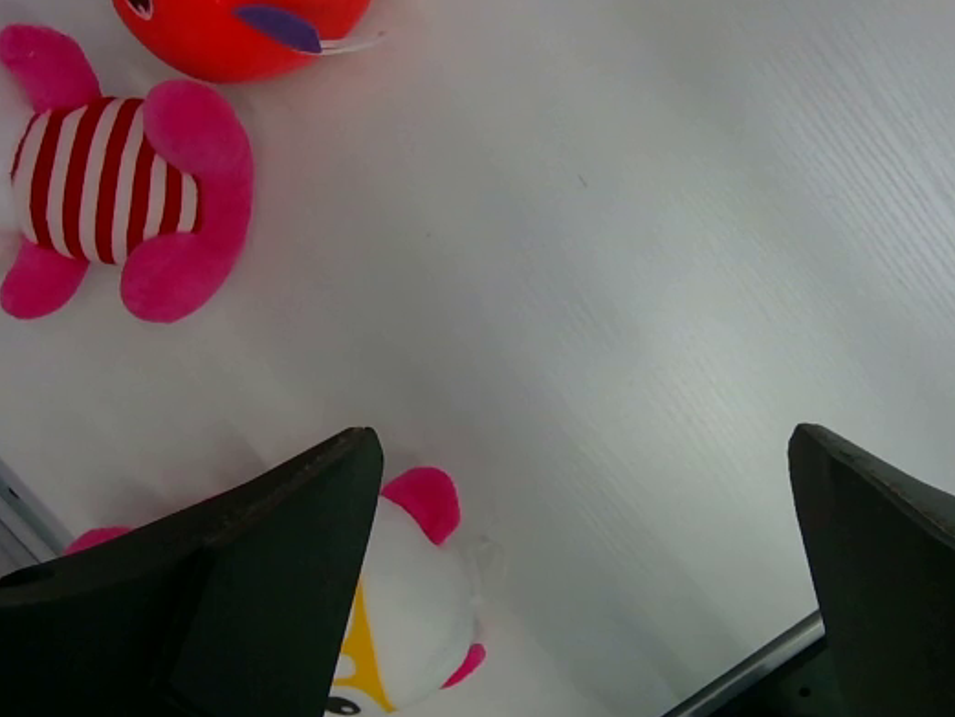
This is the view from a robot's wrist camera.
Is the fingertip distance to the striped doll located at 138,186 shorter than 17 inches?
Answer:
Yep.
